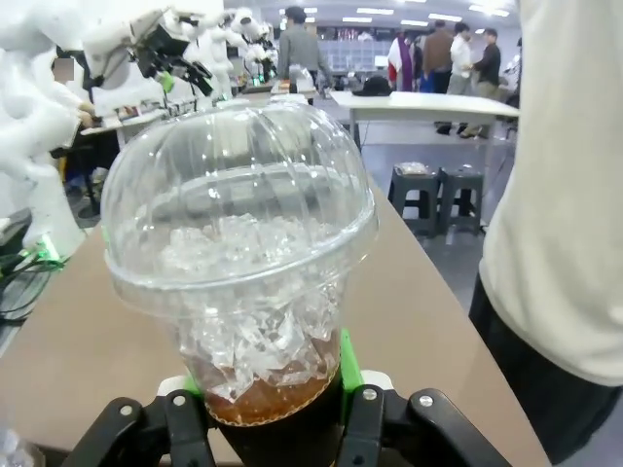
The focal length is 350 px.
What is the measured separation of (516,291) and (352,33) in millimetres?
5603

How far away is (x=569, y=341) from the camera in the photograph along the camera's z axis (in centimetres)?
30.3

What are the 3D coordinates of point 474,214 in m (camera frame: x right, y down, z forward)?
(1.103, -0.184, 2.225)

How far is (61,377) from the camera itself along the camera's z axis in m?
0.302

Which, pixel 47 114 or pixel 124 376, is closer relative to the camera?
pixel 124 376

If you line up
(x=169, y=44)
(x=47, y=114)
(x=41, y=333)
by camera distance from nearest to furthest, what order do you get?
1. (x=41, y=333)
2. (x=169, y=44)
3. (x=47, y=114)

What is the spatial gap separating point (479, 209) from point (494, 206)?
1.614 ft

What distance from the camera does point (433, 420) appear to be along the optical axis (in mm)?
85

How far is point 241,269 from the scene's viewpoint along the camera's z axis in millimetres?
83

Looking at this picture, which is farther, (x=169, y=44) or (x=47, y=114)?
(x=47, y=114)

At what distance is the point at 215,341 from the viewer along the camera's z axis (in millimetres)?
89

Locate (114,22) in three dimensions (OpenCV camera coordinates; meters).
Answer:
(-0.379, -0.419, 0.506)

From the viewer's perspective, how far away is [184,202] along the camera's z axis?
0.283 feet

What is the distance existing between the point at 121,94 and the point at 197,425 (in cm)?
250.8

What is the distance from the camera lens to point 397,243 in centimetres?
51.6

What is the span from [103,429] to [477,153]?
4.373 meters

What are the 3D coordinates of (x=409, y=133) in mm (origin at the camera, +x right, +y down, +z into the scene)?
(1275, -1419, 4380)

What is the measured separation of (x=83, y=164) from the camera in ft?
8.808

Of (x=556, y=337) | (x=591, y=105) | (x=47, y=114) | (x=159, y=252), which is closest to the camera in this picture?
(x=159, y=252)

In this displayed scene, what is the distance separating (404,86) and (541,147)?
555.3 cm

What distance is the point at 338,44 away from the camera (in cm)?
496.4

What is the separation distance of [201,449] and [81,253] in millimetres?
600

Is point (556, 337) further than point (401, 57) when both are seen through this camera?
No
